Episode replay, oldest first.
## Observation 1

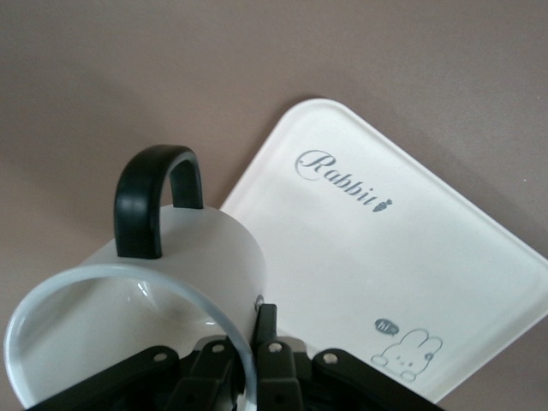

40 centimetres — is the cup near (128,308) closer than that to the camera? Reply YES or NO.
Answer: YES
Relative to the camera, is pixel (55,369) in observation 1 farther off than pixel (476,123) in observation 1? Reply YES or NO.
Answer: NO
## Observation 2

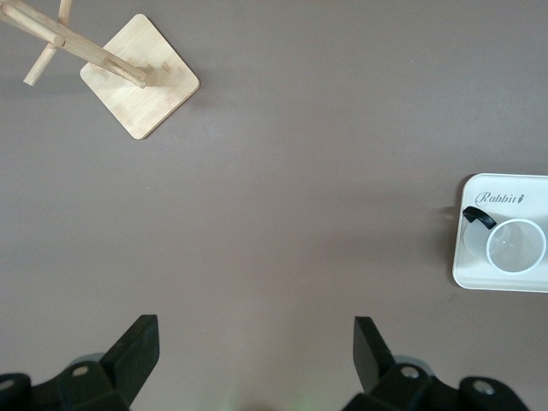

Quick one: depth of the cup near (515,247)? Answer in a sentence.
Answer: The distance from the camera to the cup near (515,247) is 59.8 centimetres.
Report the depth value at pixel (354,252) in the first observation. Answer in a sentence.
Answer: The distance between the camera and pixel (354,252) in the first observation comes out to 29.4 centimetres.
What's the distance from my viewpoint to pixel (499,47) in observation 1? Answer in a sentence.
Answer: The range from the camera to pixel (499,47) in observation 1 is 23.4 centimetres.
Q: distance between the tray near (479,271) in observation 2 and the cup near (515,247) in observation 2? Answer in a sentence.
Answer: From the tray near (479,271) in observation 2 to the cup near (515,247) in observation 2 it is 7.6 centimetres.
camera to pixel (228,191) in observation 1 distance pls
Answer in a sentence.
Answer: Seen from the camera, pixel (228,191) in observation 1 lies at a depth of 27.6 centimetres.
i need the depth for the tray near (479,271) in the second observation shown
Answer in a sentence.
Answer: Seen from the camera, the tray near (479,271) in the second observation shown lies at a depth of 63.1 centimetres.
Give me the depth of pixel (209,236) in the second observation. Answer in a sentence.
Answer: Pixel (209,236) in the second observation sits 64.4 centimetres from the camera.
